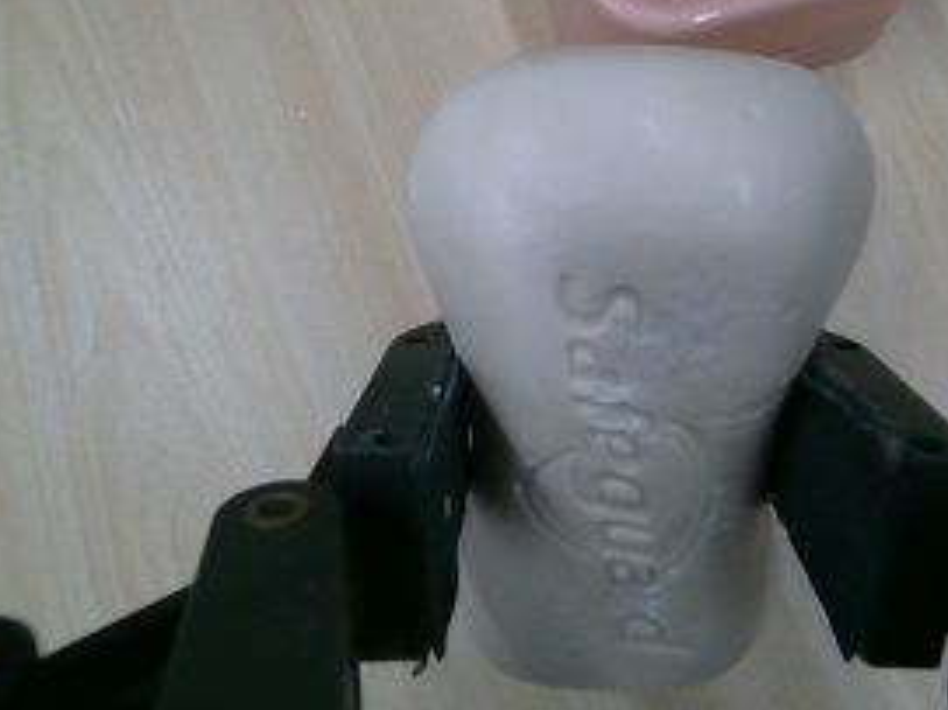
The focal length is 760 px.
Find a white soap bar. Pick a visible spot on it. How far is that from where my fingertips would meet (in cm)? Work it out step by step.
Where the fingertips would meet: pixel (604, 379), depth ≈ 11.2 cm
White soap bar: pixel (641, 176), depth ≈ 7.4 cm
Ahead = object depth - fingertip depth = 7.4 - 11.2 = -3.8 cm
Right of the fingertips ≈ 0.1 cm
Down from the fingertips ≈ -2.3 cm
Straight-line distance = √(ahead² + right² + down²) = √((-3.8)² + 0.1² + (-2.3)²) = 4.4 cm
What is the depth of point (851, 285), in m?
0.180
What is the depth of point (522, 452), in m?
0.087
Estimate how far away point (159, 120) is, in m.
0.187
